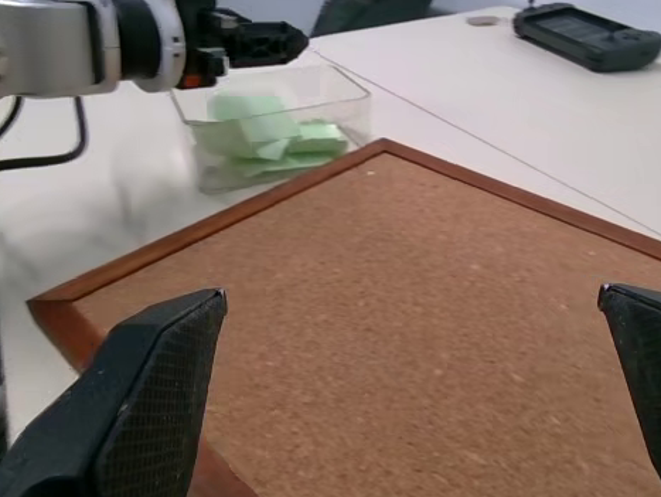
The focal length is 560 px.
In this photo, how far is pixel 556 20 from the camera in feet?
2.30

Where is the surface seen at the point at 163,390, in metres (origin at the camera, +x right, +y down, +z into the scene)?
(-0.022, 0.018, 0.073)

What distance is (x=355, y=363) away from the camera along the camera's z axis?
0.863ft

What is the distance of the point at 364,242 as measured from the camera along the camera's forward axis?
0.35 metres

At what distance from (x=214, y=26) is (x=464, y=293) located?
24.3 cm

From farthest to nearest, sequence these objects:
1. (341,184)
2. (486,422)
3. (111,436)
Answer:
(341,184), (486,422), (111,436)

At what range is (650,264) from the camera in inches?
12.41

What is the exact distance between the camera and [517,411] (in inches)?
9.27

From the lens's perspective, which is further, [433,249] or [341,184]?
[341,184]

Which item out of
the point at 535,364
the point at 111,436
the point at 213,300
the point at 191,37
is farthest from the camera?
the point at 191,37

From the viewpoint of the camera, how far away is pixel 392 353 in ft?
0.88

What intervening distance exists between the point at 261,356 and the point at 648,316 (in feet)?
0.68

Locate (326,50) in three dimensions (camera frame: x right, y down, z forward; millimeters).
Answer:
(-5, -259, 726)

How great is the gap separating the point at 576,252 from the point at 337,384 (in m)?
0.17

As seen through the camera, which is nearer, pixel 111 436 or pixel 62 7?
pixel 111 436

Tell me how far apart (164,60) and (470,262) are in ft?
0.75

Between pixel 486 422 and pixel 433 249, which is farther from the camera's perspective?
pixel 433 249

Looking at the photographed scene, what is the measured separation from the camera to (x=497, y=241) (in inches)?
13.45

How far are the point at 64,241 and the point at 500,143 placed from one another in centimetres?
34.8

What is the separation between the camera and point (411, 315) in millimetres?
289

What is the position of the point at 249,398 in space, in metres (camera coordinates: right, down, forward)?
(-0.036, 0.067, 0.249)

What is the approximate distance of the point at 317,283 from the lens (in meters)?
0.31

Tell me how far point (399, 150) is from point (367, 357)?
0.23 m
